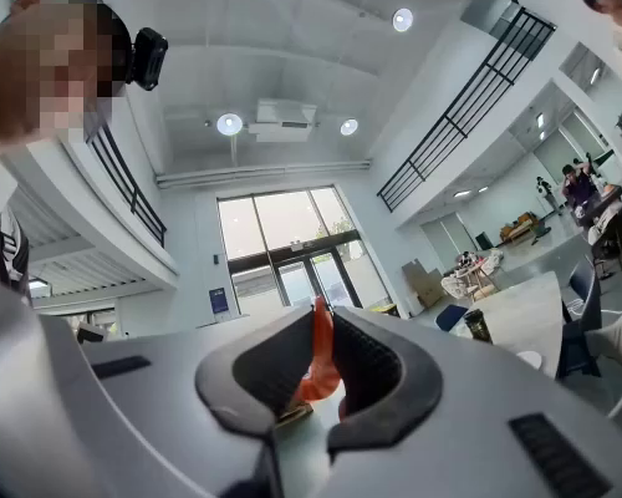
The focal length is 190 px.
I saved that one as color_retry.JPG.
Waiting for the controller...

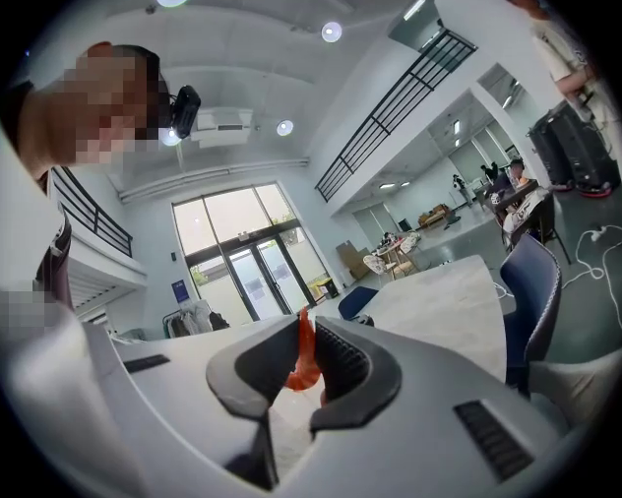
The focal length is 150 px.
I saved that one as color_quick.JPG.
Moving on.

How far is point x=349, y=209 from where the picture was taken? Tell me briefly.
That's 5.90 m.

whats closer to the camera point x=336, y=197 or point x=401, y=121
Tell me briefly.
Point x=401, y=121 is the nearer one.

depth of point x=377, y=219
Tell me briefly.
I'd say 6.92 m.

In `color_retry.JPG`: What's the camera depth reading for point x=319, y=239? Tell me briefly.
About 4.93 m from the camera.

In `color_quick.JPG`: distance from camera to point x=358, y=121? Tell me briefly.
3.25 m or so.

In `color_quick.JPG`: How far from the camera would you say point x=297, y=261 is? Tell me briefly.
Around 4.53 m.

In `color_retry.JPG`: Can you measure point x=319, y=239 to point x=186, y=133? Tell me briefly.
I get 4.49 m.

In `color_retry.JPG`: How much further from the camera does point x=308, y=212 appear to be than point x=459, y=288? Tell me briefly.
3.05 m farther.

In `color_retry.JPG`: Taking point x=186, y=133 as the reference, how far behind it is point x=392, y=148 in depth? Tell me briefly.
By about 0.92 m.

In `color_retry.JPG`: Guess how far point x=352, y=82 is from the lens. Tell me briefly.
Point x=352, y=82 sits about 3.91 m away.

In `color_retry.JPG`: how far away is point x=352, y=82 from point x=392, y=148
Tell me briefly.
About 2.27 m, straight-line.

